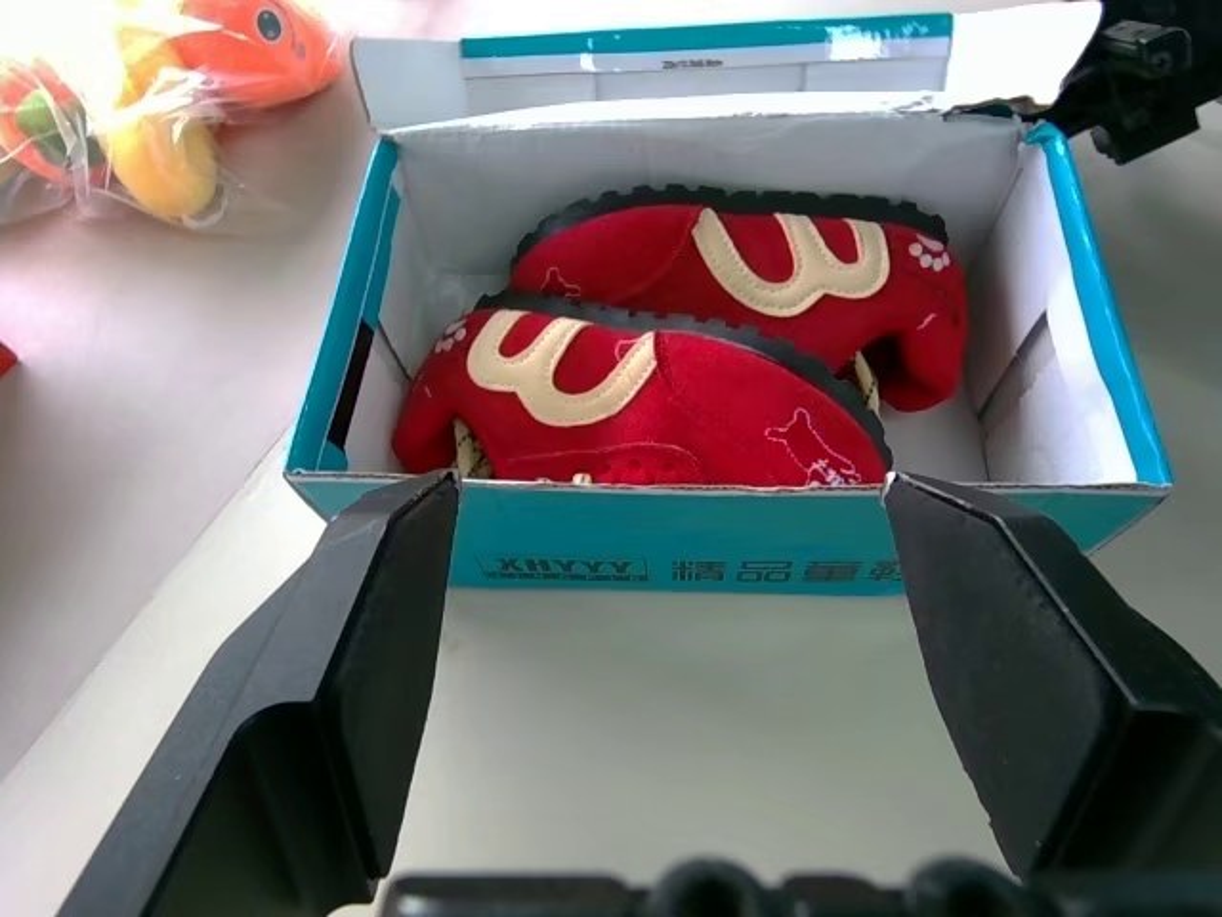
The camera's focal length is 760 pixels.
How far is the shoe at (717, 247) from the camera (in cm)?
24.2
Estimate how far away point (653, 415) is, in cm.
20.8
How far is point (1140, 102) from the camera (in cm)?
23.5
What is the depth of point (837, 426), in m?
0.20
